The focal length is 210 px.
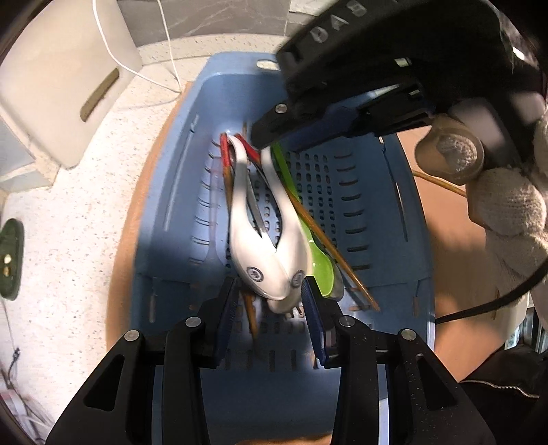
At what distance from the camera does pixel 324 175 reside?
213mm

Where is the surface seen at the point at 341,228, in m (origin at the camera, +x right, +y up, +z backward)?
(0.067, -0.001, -0.194)

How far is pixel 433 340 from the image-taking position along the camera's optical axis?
0.304 ft

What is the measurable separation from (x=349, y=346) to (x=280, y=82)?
21.3cm

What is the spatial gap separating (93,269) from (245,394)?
18.8 centimetres

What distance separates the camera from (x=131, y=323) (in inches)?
3.35

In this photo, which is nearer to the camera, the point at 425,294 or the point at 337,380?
the point at 425,294

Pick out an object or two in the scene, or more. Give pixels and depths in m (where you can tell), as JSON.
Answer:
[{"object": "brown chopstick", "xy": [336, 253], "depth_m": 0.171}, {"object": "white knitted glove", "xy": [507, 205]}]

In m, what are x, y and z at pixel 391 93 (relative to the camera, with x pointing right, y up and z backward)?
(0.073, 0.080, -0.092)

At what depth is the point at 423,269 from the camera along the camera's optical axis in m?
0.11

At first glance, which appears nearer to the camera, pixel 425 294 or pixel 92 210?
pixel 425 294

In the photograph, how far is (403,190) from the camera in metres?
0.14

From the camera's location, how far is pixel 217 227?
18.2 centimetres

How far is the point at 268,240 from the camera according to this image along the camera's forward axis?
178 millimetres

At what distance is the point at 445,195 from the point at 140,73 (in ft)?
1.83

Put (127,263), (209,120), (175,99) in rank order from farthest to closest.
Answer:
(175,99) > (209,120) > (127,263)

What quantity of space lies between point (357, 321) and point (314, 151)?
7.70 inches

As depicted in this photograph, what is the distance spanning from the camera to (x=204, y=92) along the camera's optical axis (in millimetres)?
157
